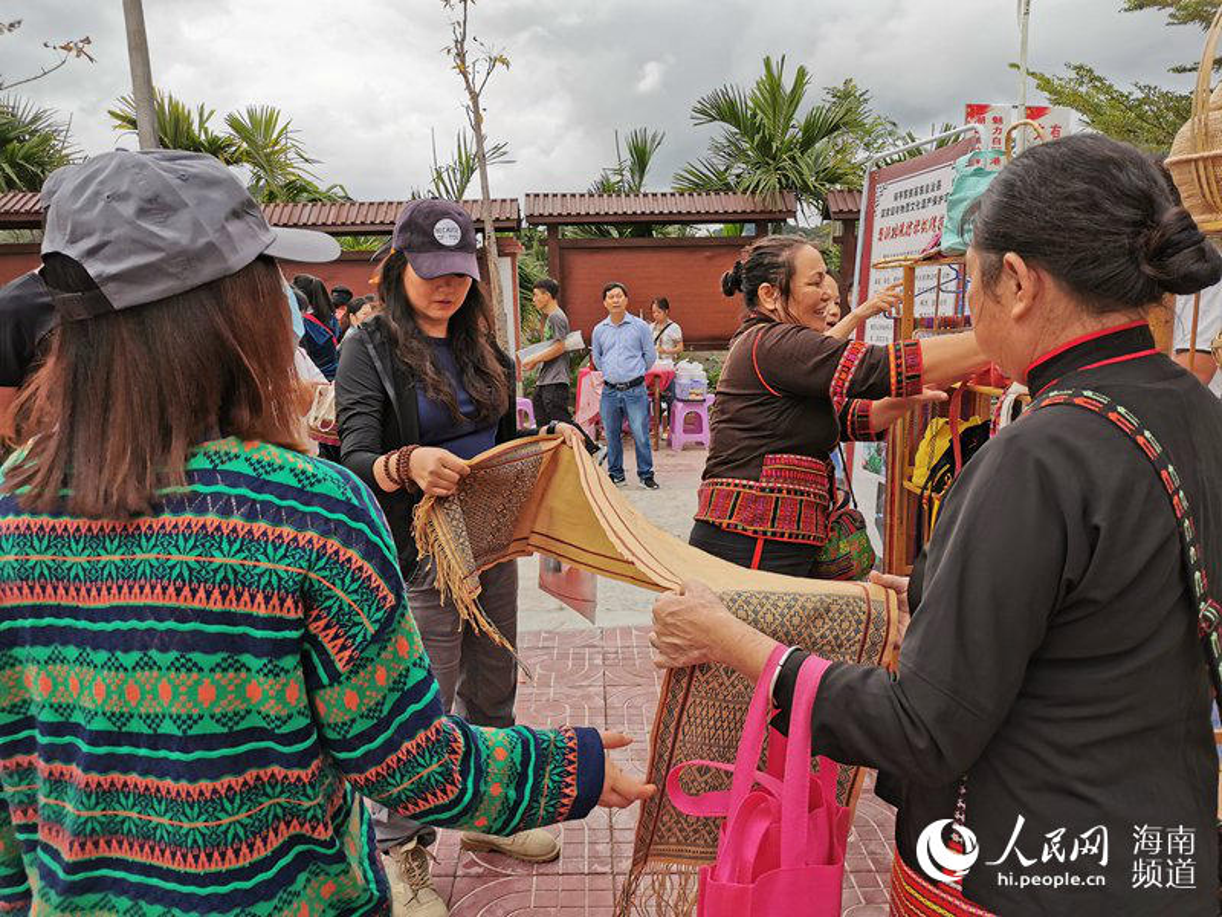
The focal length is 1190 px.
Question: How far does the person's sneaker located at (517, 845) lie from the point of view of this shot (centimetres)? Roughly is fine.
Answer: Around 280 cm.

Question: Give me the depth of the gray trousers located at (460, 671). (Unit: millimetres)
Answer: It's roughly 2759 mm from the lens.

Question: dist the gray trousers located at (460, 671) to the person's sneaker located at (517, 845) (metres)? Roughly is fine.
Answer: They're about 0.44 m apart.

